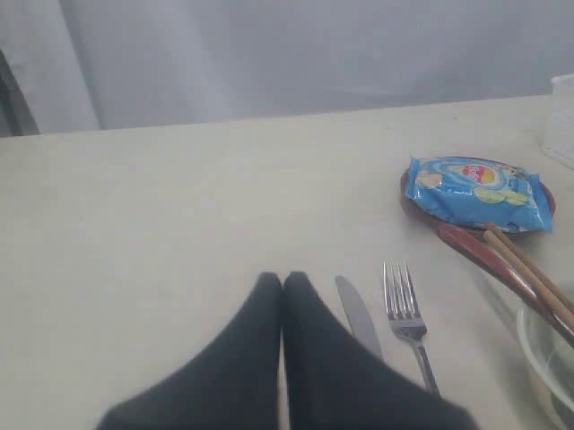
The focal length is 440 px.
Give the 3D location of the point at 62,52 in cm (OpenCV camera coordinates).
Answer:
(-36.5, -23.4, 73.1)

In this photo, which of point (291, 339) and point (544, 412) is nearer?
point (291, 339)

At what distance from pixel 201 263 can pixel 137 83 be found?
18.47 inches

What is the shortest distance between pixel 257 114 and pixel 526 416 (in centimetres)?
64.6

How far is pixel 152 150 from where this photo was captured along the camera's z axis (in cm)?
62.1

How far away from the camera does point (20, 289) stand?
39.3 centimetres

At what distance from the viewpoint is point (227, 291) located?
38.1 centimetres

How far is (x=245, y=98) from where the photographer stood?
31.41 inches

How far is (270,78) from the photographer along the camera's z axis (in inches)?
30.85

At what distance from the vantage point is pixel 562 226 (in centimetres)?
43.8

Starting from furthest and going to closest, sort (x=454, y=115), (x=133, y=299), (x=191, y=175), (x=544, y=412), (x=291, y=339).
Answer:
(x=454, y=115), (x=191, y=175), (x=133, y=299), (x=544, y=412), (x=291, y=339)

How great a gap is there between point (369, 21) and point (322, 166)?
33.4 centimetres

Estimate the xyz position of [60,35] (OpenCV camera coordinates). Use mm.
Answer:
(-360, -256, 714)

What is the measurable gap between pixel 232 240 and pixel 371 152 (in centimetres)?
24.6

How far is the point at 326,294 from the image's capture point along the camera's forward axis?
0.373 metres

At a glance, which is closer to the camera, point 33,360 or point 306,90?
point 33,360

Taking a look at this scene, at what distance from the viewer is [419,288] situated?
0.375 metres

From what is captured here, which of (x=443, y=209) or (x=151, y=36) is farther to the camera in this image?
(x=151, y=36)

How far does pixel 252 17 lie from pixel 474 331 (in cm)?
58.3

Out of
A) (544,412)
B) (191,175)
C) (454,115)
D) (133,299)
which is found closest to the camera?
(544,412)

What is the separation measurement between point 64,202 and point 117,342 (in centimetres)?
23.8

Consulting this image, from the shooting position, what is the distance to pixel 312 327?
8.4cm

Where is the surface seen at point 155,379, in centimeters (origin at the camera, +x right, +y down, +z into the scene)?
(-9.1, 12.9, 31.2)
